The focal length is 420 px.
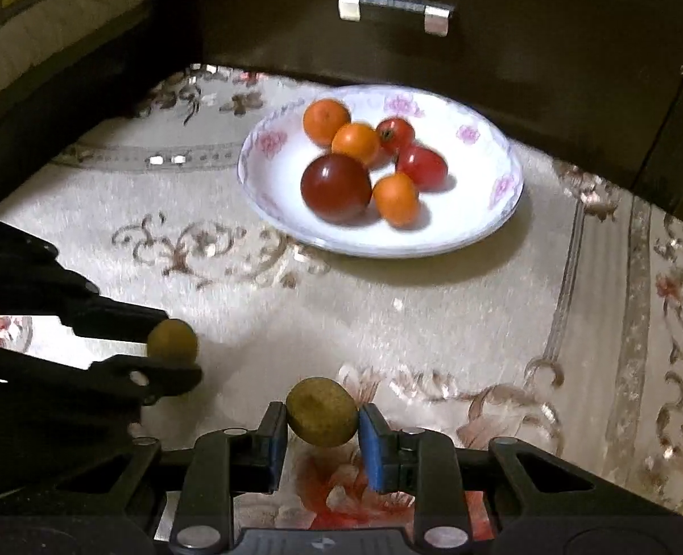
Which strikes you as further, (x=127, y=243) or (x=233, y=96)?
(x=233, y=96)

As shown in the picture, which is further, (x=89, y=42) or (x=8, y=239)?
(x=89, y=42)

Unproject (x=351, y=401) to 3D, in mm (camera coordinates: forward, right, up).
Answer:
(138, 3, -41)

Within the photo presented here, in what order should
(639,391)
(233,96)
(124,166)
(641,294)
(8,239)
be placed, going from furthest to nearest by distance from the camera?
(233,96) > (124,166) > (641,294) > (639,391) > (8,239)

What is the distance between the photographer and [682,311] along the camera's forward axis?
0.216 m

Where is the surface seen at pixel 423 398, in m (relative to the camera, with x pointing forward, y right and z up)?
(0.190, 0.039, -0.057)

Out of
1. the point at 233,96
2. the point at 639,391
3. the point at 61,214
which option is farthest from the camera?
the point at 233,96

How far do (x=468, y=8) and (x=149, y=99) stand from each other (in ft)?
1.049

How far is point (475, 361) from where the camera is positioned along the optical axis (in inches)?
7.96

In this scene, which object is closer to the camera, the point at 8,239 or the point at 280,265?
the point at 8,239

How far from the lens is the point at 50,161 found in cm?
32.2

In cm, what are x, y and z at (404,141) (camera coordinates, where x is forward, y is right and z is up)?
(28.5, 4.5, 9.6)

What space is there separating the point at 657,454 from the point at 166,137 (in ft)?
1.383

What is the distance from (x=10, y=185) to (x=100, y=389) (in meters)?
0.325

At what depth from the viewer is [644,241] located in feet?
0.836

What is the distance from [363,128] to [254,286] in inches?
5.07

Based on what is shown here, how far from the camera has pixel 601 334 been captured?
0.209m

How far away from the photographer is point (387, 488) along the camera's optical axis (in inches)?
3.67

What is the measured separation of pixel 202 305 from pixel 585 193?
282 mm

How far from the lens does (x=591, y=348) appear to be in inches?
8.00

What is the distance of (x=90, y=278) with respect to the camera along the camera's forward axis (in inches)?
9.36

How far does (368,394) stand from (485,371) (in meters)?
0.060

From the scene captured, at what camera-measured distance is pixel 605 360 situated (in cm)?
19.8
